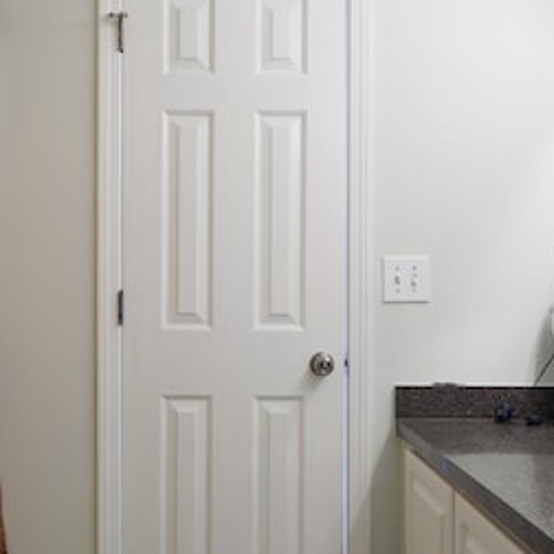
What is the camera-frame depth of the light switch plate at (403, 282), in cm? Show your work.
Edges: (381, 278), (430, 278)
True size across the view ≈ 14.0 cm
Size in pixels = 430 - 381 = 49 px
Focal length ≈ 610 px
Depth = focal length · true size / size in pixels = 610 · 14.0 / 49 = 174.3 cm
